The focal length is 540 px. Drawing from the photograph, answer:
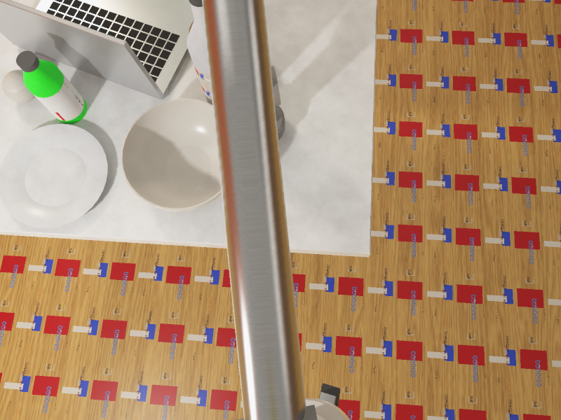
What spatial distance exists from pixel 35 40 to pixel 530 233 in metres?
1.364

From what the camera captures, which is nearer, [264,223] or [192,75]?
[264,223]

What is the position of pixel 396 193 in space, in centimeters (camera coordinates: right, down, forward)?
(34.8, -4.9, 163.0)

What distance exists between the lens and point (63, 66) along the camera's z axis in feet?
3.335

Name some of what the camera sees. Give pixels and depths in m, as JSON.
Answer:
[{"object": "ball", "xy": [16, 87], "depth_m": 0.947}, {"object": "bowl", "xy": [173, 155], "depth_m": 0.951}, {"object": "bottle", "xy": [52, 88], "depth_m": 0.873}, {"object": "laptop", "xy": [101, 51], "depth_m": 0.855}]

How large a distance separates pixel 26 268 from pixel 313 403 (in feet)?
4.441

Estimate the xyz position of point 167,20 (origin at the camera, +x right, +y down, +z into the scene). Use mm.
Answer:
(-212, -357, 1021)

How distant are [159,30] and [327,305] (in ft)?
2.901

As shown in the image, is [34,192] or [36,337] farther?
[36,337]

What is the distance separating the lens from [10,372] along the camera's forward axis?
153.2 centimetres

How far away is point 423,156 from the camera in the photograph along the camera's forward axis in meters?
1.660

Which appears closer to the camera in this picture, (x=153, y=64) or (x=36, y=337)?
(x=153, y=64)

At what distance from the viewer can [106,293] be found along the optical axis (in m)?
1.583

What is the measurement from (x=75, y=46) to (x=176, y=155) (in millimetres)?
238

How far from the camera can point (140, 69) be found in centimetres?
86.4

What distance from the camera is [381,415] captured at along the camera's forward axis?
1.456 m

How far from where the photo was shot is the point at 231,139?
38.0cm

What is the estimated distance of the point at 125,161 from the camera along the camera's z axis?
893 millimetres
